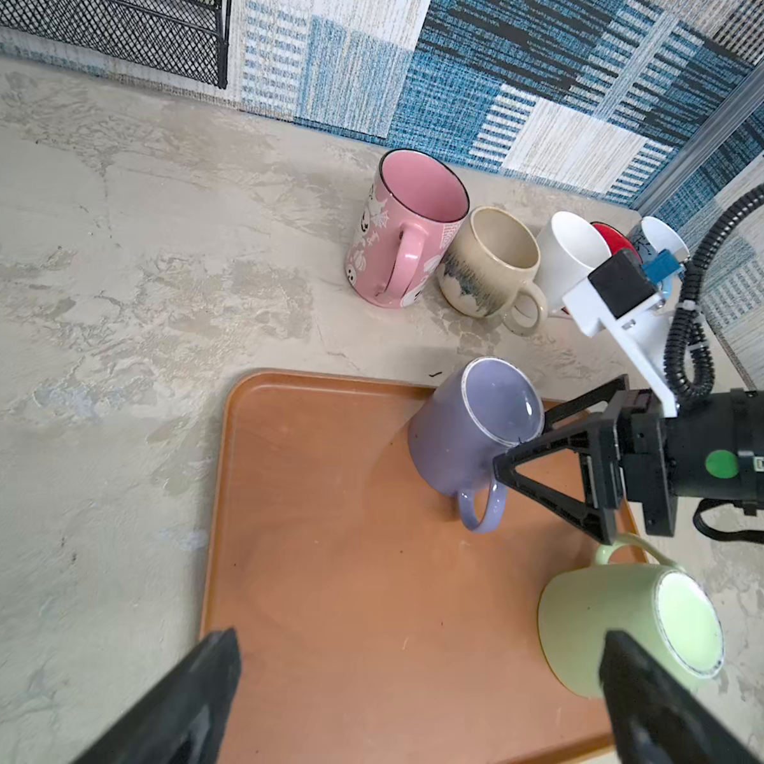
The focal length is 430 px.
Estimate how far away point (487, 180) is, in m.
0.652
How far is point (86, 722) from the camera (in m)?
0.221
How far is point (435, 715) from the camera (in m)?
0.282
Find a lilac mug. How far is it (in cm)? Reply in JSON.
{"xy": [449, 444], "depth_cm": 32.7}
